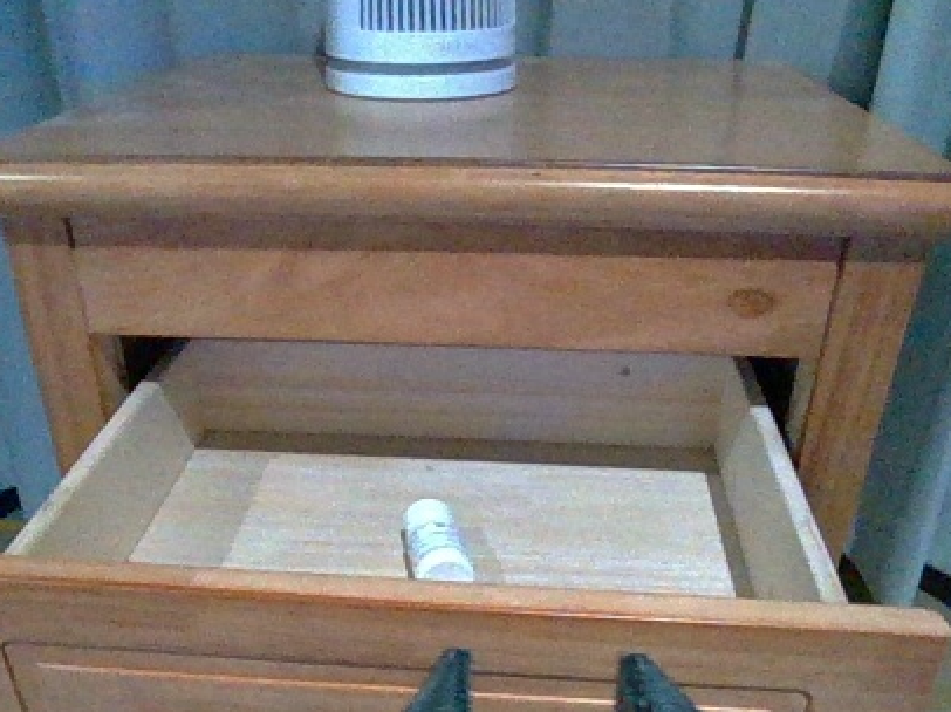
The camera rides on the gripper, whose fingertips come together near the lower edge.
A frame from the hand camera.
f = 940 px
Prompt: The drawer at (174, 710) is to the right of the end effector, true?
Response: No

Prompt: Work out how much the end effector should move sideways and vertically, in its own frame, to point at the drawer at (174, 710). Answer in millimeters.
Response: The gripper should go 117mm left and 185mm down.

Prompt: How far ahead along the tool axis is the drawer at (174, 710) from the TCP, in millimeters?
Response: 193mm ahead.

